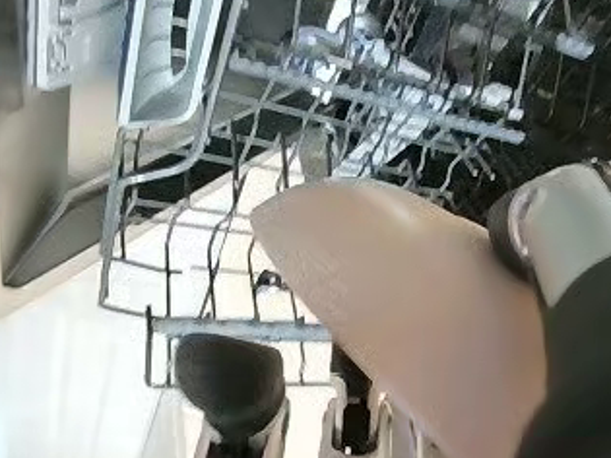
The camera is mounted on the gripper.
- Need depth of the point at x=212, y=451 from the camera. (in cm)
- about 10.4 cm
- What depth would a depth sensor at the camera report for the point at x=208, y=369 (cm)?
- about 9.4 cm
- Can you tell how far the point at x=53, y=216 is from the camera (cm)?
- about 39.0 cm
- What's the spatial distance between the point at x=53, y=216 and the point at x=35, y=270 (cm)?
- about 4.3 cm
- The point at x=208, y=369 to the point at x=212, y=451, how far (cm)?
- about 2.0 cm
- I'd like the distance from the camera to the point at x=35, y=270. (in cm)
- about 40.9 cm
